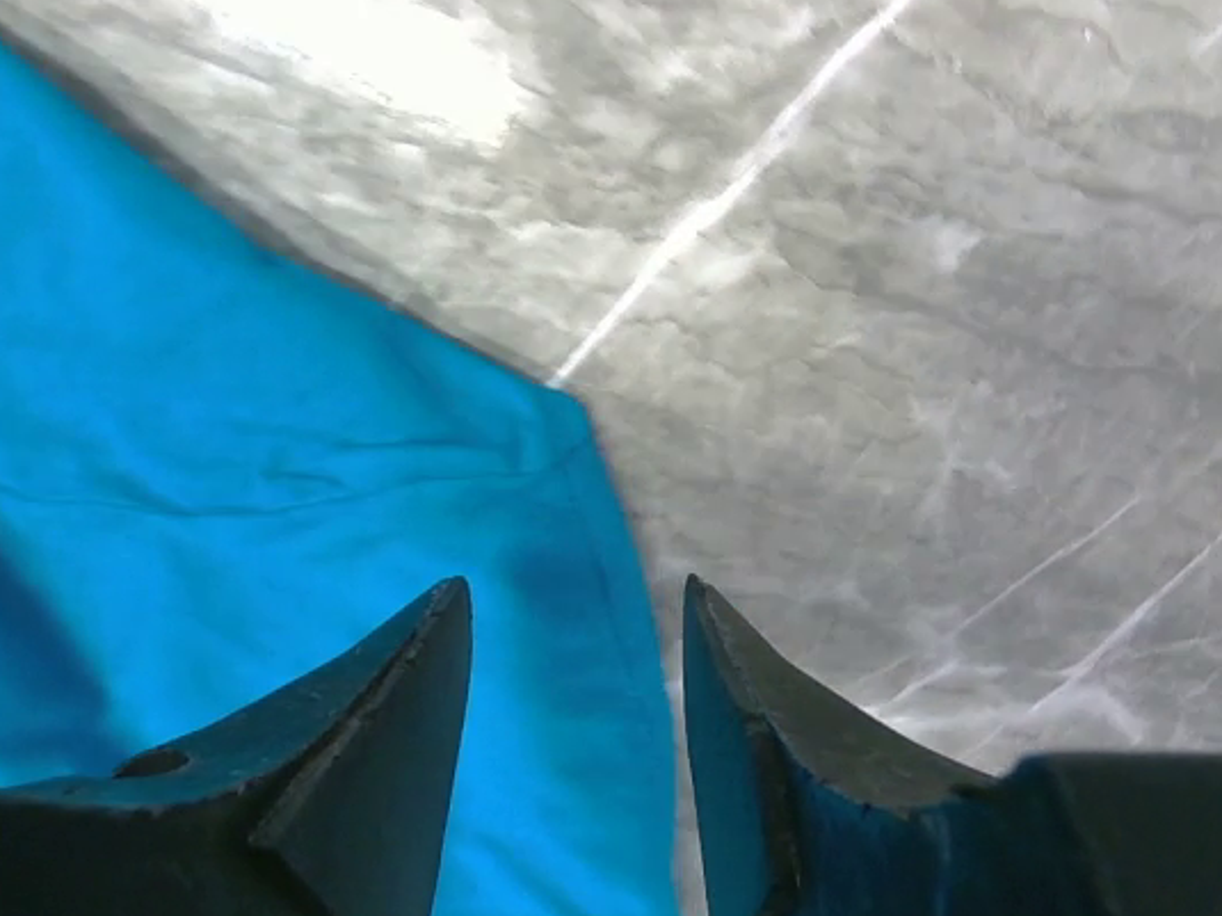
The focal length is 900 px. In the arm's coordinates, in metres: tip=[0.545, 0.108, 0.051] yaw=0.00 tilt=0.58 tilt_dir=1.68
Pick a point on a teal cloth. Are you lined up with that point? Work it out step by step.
Teal cloth: pixel (163, 460)
Going straight down, the gripper lands at: (590, 539)
Offset right in the picture ≈ -0.086 m
Offset up in the picture ≈ 0.015 m
Picture right, in the arm's axes = (cos(yaw), sin(yaw)) = (cos(0.00), sin(0.00)) = (1.000, 0.000)
Picture up, in the arm's axes = (-sin(yaw), cos(yaw)) = (0.000, 1.000)
Move = offset right * picture right + offset up * picture up = -0.086 * (1.000, 0.000) + 0.015 * (0.000, 1.000) = (-0.086, 0.015) m
Target = tip + move = (0.545, 0.108) + (-0.086, 0.015) = (0.459, 0.123) m
Distance to move = sqrt((-0.086)^2 + 0.015^2) = 0.087 m
Lined up (within 0.02 m)? 0.087 >= 0.02, so no
